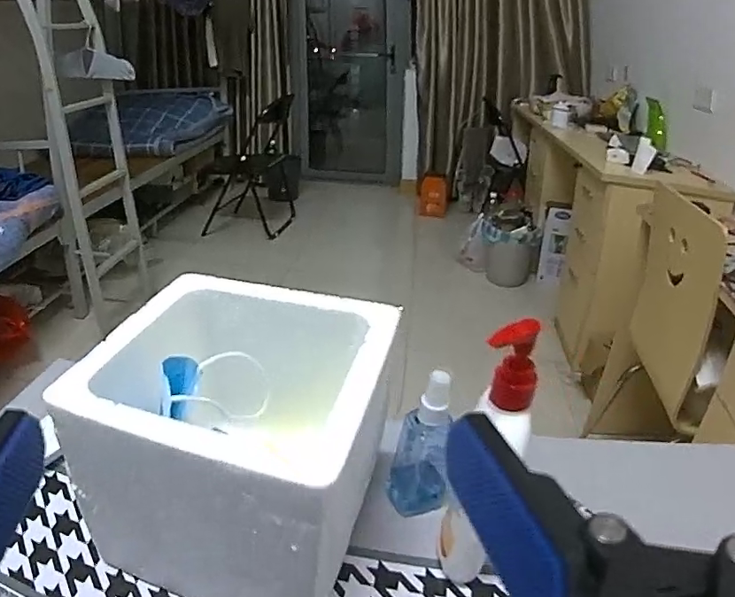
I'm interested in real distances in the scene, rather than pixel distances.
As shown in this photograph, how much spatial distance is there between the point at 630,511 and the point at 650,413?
4.266 ft

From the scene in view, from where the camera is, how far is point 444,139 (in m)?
3.59

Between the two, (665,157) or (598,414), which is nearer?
(598,414)

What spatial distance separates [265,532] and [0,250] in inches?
62.82

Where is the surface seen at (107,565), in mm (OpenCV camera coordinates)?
(-180, 203, 334)

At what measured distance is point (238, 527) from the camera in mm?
262

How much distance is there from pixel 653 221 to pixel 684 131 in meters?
1.20

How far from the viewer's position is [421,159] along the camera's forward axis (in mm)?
3722

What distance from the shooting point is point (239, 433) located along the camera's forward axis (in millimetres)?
440

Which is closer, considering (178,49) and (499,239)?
(499,239)

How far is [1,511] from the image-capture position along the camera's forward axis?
3.12 inches

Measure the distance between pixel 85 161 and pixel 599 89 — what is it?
3.13m

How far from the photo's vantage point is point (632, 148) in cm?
186.5

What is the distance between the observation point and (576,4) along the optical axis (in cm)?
309.8

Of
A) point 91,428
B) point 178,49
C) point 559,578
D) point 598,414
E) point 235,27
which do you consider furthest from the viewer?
point 178,49

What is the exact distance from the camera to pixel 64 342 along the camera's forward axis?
1847 millimetres

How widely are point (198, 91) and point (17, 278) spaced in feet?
6.57

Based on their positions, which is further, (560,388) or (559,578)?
(560,388)

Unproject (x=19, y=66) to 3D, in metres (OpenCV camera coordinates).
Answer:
(-1.965, -1.363, 2.471)

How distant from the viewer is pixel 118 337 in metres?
0.33

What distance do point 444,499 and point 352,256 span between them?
239.5cm

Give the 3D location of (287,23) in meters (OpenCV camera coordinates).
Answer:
(-0.491, -1.925, 3.440)

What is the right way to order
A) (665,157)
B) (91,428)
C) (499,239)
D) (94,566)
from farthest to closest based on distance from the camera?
(499,239) → (665,157) → (94,566) → (91,428)
